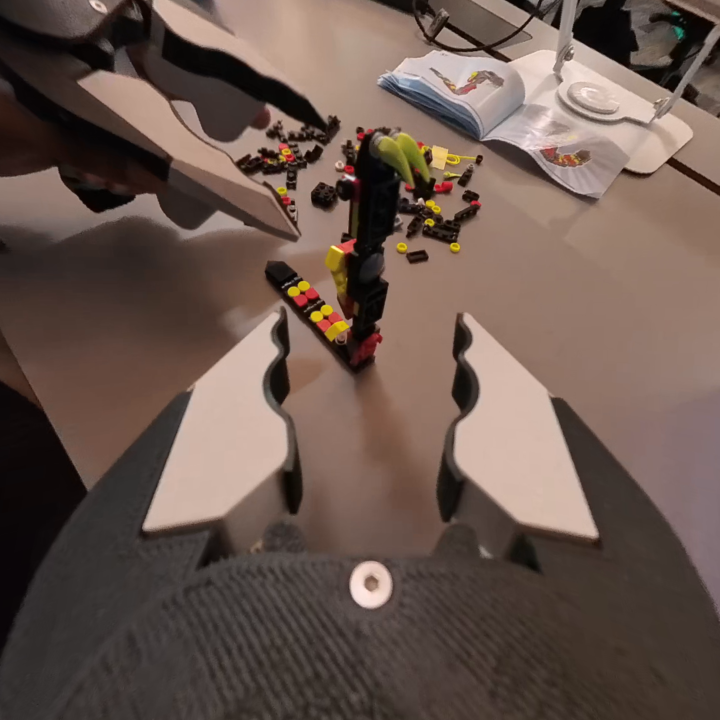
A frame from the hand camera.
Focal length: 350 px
Which object lies further away from the lens, the surface at (415, 129) or the surface at (432, 530)?
A. the surface at (415, 129) B. the surface at (432, 530)
-> A
Compute the norm of the vector from the surface at (90, 281) to the surface at (685, 252).
A. 47.9 cm B. 104.2 cm C. 70.7 cm
-> A
Depth-wise, the surface at (201, 704) or the surface at (204, 178): which comes first?
A. the surface at (204, 178) B. the surface at (201, 704)
-> B
Estimate the camera's range to the surface at (655, 169).
A. 35.1 cm B. 52.2 cm
-> A
